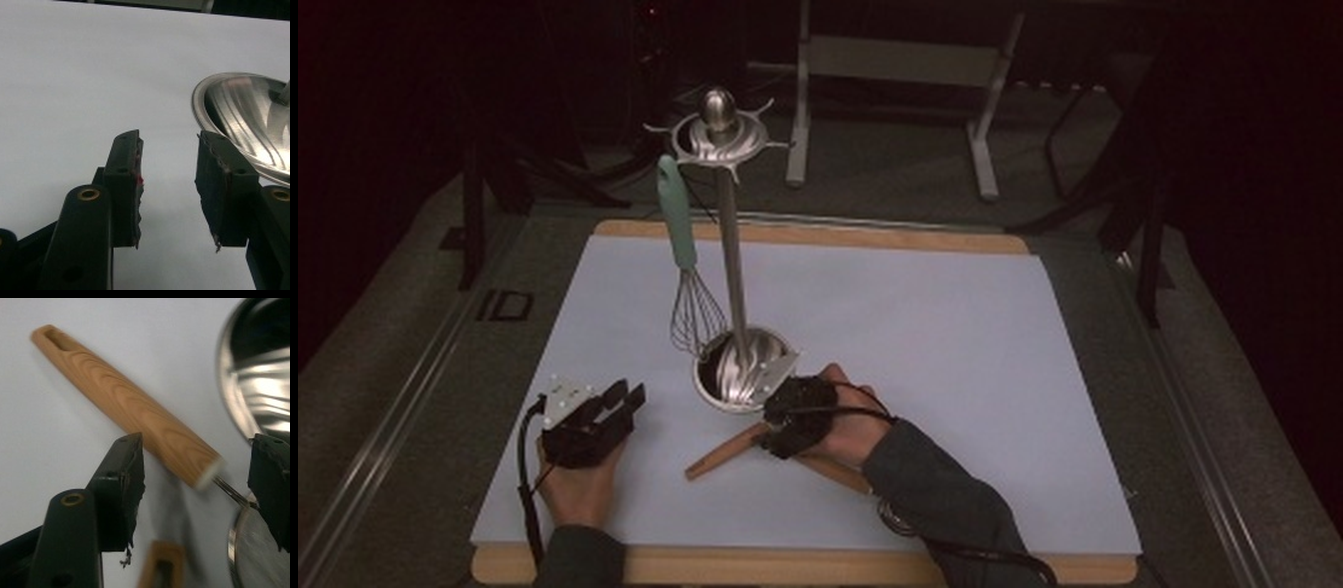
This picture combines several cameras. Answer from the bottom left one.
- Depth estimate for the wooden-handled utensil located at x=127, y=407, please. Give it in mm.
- 131 mm.
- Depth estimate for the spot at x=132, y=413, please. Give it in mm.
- 130 mm.
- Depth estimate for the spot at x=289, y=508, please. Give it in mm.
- 70 mm.
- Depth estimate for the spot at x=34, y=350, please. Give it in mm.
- 159 mm.
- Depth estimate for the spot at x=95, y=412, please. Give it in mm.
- 148 mm.
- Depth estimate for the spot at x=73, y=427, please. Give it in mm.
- 146 mm.
